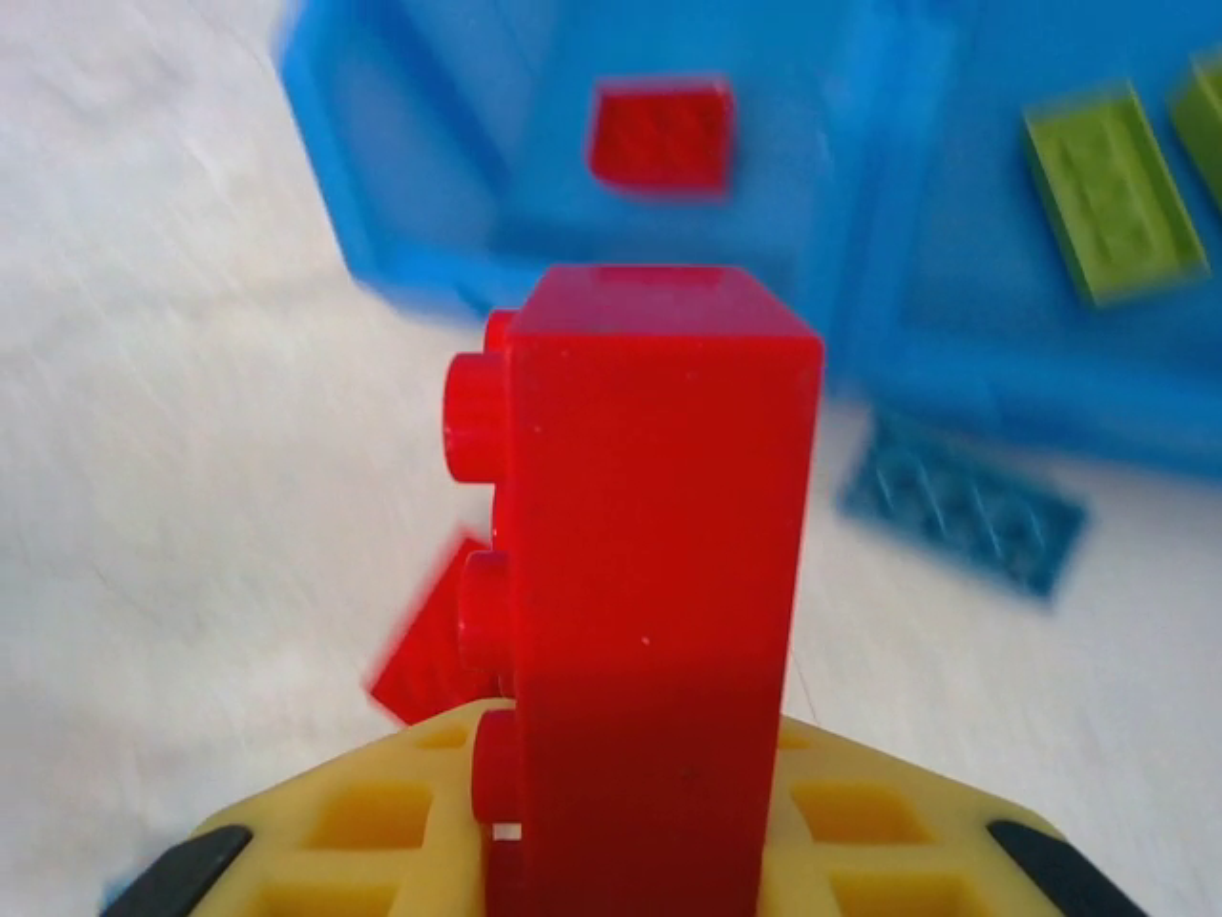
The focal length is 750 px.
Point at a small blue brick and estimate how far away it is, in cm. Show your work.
Pixel: (990, 520)
Endpoints: (942, 555), (984, 463)
Apparent size = √((984 − 942)² + (555 − 463)²) = 101 px
Physical size ≈ 2.9 cm
Depth = focal length × physical size / apparent size = 750 × 2.9 / 101 = 21.5 cm
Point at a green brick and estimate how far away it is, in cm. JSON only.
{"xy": [1110, 195], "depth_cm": 22.8}
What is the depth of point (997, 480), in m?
0.213
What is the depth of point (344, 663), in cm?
27.3
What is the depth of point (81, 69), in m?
0.373
